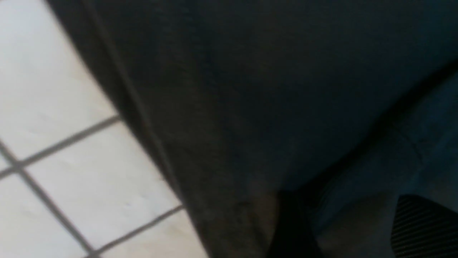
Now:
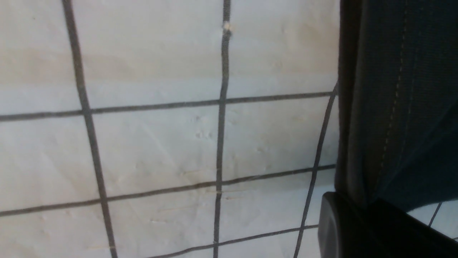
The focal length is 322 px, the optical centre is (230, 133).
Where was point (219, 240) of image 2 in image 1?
out of view
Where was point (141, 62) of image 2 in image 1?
out of view
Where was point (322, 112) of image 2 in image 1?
out of view
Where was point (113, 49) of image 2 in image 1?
out of view
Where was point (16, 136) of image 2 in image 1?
out of view
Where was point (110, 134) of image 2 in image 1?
out of view
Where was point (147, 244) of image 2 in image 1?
out of view
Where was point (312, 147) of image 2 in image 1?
out of view
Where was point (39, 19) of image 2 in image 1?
out of view
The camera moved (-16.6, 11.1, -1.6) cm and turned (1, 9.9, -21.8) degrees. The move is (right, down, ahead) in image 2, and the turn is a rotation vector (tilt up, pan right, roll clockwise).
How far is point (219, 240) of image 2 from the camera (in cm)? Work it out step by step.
In image 1: out of view, so can't triangulate
Depth ≈ 16.5 cm
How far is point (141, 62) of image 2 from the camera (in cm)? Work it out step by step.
In image 1: out of view, so can't triangulate
Depth ≈ 11.0 cm
